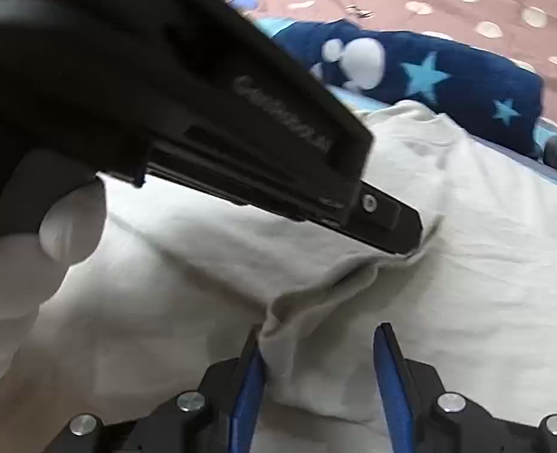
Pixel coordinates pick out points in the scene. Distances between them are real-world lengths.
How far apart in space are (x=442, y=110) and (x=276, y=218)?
0.265 meters

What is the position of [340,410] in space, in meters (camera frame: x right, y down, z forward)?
(0.020, 0.063, 0.113)

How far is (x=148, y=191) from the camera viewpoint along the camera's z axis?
194 mm

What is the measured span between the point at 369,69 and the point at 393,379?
14.93 inches

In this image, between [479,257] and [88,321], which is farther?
[479,257]

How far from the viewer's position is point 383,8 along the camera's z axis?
80.4 cm

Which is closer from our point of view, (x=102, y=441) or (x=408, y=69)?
(x=102, y=441)

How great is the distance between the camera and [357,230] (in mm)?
117

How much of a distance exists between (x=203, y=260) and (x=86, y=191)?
86 millimetres

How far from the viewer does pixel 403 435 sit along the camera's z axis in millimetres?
70

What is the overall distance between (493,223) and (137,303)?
0.190 meters

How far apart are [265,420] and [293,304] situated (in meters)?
0.045

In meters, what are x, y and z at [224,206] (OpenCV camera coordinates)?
(-0.028, -0.010, 0.185)

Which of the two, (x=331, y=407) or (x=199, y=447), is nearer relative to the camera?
(x=199, y=447)

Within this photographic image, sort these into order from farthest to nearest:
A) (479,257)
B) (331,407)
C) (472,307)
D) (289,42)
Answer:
(289,42) → (479,257) → (472,307) → (331,407)

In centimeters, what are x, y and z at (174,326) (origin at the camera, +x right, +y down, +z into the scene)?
(-4.2, 3.9, 13.7)

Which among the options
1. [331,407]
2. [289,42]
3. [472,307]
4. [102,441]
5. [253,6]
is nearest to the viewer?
[102,441]

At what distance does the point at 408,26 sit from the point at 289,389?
0.856m

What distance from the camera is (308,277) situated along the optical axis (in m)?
0.149

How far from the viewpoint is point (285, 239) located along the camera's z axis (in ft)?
0.550

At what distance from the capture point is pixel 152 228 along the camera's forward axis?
6.68 inches

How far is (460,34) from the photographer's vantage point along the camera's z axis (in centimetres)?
71.0

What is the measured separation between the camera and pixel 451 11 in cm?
77.6
